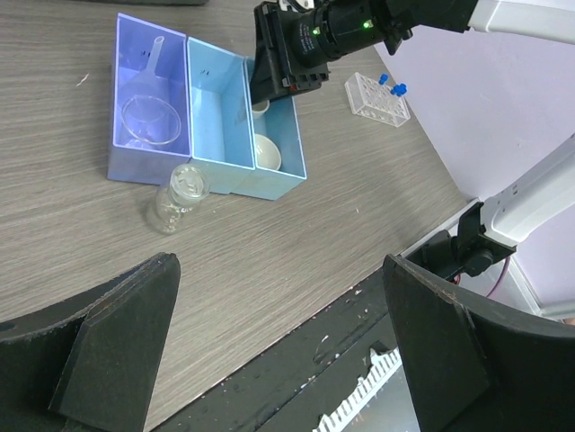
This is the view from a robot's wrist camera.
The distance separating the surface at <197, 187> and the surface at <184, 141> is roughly seven centimetres.
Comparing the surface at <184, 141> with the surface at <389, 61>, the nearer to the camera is the surface at <184, 141>.
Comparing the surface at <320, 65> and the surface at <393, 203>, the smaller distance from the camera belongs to the surface at <320, 65>.
